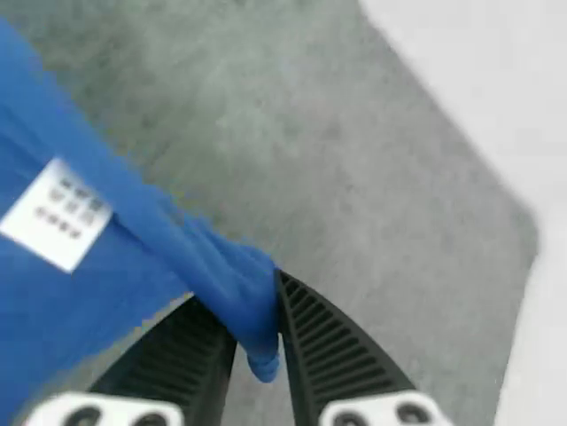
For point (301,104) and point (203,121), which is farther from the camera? Point (301,104).
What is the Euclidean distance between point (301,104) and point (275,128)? About 3.8cm.
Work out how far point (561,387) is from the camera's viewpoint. About 43.8cm.
